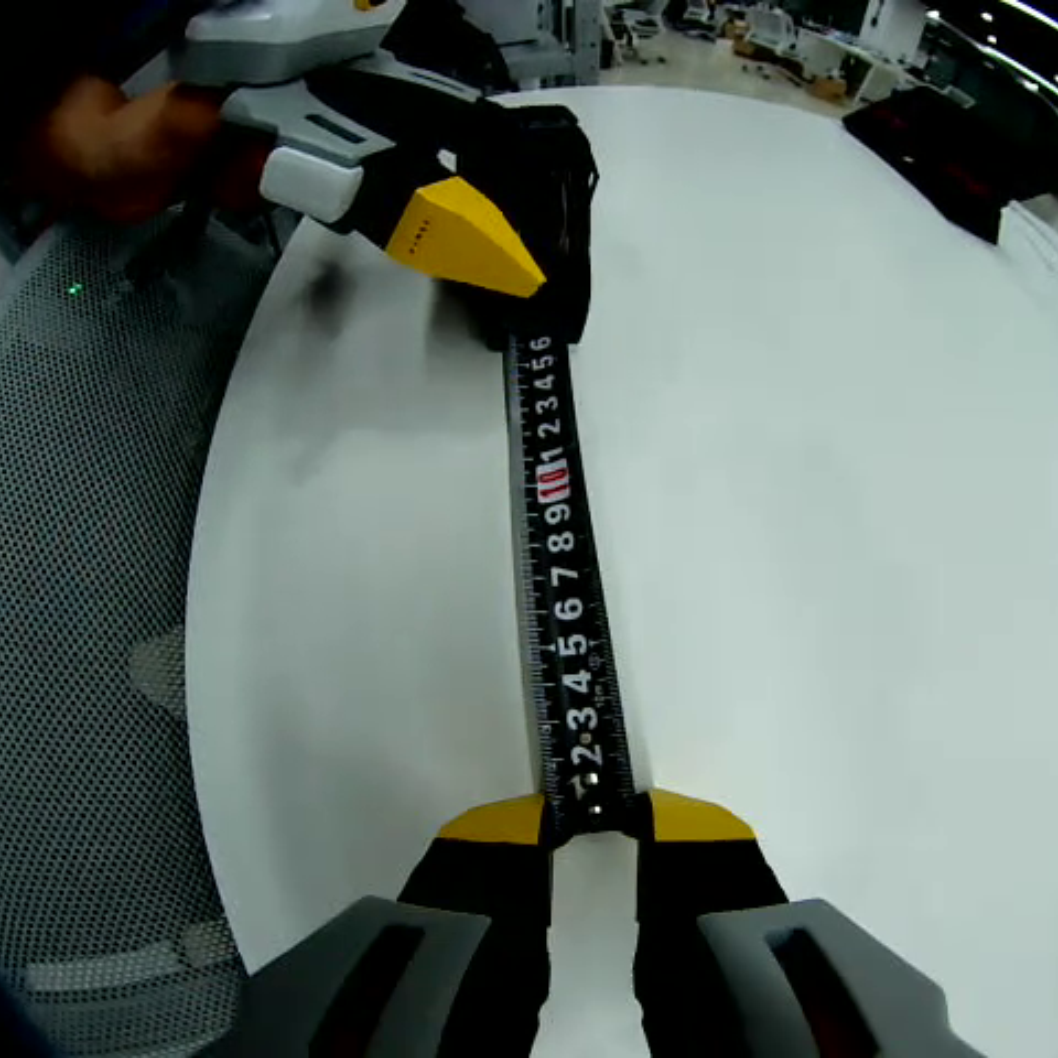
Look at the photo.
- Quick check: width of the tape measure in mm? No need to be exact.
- 22mm
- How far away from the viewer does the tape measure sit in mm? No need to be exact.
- 117mm
